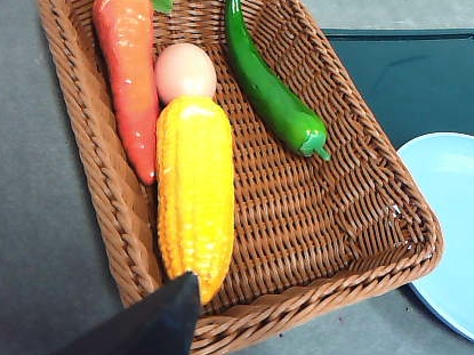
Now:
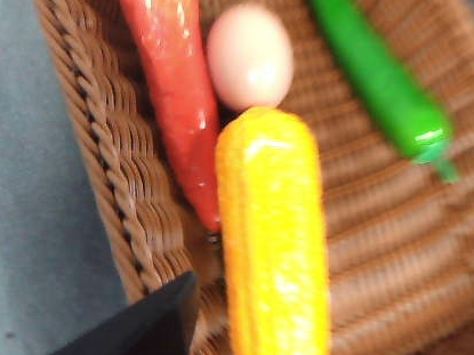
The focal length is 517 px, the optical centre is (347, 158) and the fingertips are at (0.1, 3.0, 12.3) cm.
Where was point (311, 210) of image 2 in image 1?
[226, 155]
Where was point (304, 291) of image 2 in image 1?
[218, 203]
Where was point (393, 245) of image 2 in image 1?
[285, 213]
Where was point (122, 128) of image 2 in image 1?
[94, 100]
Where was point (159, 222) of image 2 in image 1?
[115, 168]
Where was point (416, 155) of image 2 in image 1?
[302, 144]
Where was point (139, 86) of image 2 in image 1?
[105, 82]
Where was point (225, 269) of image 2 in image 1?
[159, 192]
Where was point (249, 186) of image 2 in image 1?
[182, 134]
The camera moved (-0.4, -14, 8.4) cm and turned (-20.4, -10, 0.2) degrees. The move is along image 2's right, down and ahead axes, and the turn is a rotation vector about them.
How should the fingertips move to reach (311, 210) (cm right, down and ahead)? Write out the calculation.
In image 1: (226, 155)
Lens distortion: small
With the camera's turn undone = (226, 155) rotated by (20.4, 10, -0.2) degrees = (314, -35)
Shift in y = -35 - 210 = -245 px
Pixels from centre = -35 - 158 = -193 px
Depth = (focal length × move down - pixels from centre × move ahead) / shift = (517 × (-14) - (-193) × 8.4) / (-245) = (-7238 - (-1621.2)) / (-245) = -5616.8 / (-245) = 22.9 cm
Right of the camera = (x - centre x) × depth / focal length = (311 - 347) × 22.9 / 517 = -1.6 cm
Down from the camera = (y - centre y) × depth / focal length = (210 - 158) × 22.9 / 517 = 2.3 cm
From the fingertips = (right, down, depth) - fingertips = (-1.6, 2.3, 22.9) - (0.1, 3.0, 12.3) = (-1.7, -0.7, 10.6) cm
Between the fingers? no
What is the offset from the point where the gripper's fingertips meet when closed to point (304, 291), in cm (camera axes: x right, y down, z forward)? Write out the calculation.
In image 1: (218, 203)
Lens distortion: small
With the camera's turn undone = (218, 203) rotated by (20.4, 10, -0.2) degrees = (309, 17)
Shift in y = 17 - 291 = -274 px
Pixels from centre = 17 - 158 = -141 px
Depth = (focal length × move down - pixels from centre × move ahead) / shift = (517 × (-14) - (-141) × 8.4) / (-274) = (-7238 - (-1184.4)) / (-274) = -6053.6 / (-274) = 22.1 cm
Right of the camera = (x - centre x) × depth / focal length = (304 - 347) × 22.1 / 517 = -1.8 cm
Down from the camera = (y - centre y) × depth / focal length = (291 - 158) × 22.1 / 517 = 5.7 cm
From the fingertips = (right, down, depth) - fingertips = (-1.8, 5.7, 22.1) - (0.1, 3.0, 12.3) = (-1.9, 2.7, 9.8) cm
Between the fingers? no
